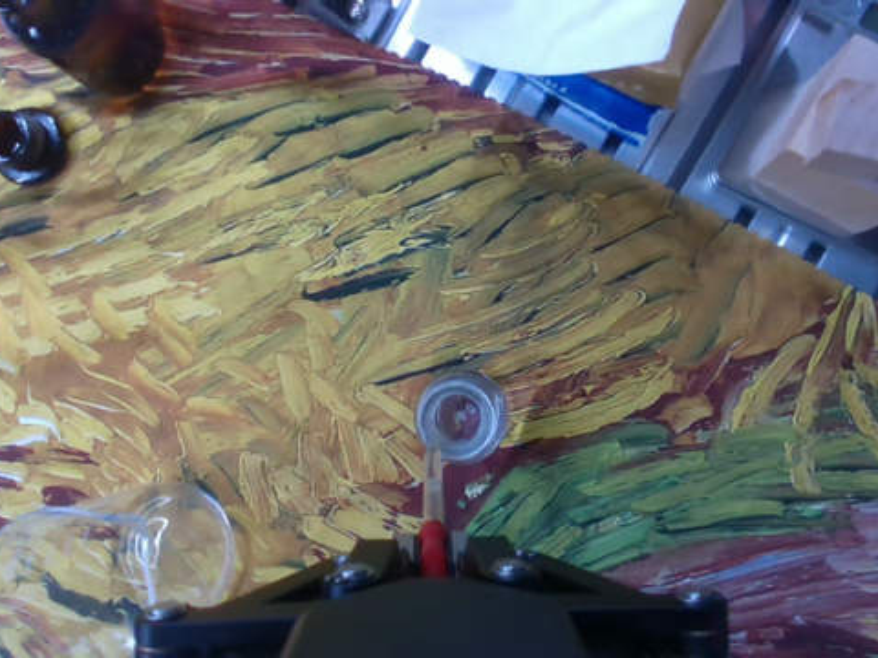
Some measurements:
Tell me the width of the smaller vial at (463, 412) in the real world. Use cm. 4.2 centimeters
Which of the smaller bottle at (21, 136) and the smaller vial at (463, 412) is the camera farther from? the smaller bottle
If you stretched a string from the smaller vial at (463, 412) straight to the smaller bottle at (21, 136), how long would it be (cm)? 29.6 centimeters
